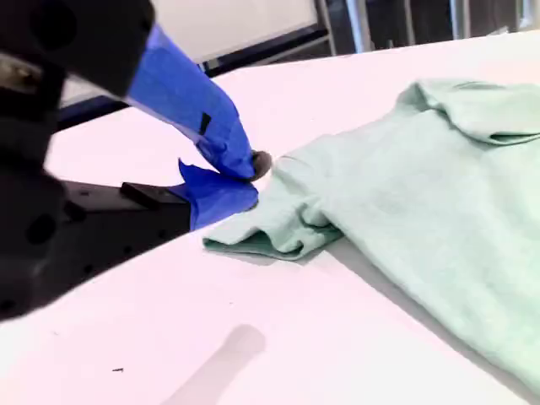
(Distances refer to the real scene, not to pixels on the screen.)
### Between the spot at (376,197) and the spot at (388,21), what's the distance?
It's about 184.8 cm.

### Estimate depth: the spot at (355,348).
Depth: 11.6 cm.

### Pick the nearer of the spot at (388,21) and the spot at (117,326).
Should be the spot at (117,326).

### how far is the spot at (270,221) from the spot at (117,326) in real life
About 8.3 cm.

